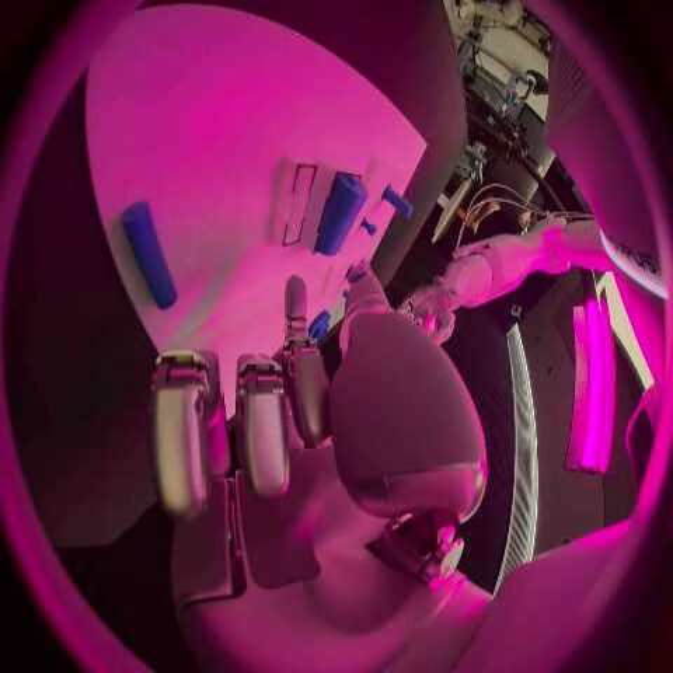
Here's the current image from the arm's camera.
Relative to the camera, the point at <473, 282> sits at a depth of 325 mm.
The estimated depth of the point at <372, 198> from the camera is 220 mm.
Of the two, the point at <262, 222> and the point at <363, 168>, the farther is the point at <363, 168>.
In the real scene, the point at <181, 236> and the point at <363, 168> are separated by 180 mm, point to point.
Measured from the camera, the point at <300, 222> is 143 mm away.
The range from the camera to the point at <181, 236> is 83 mm.
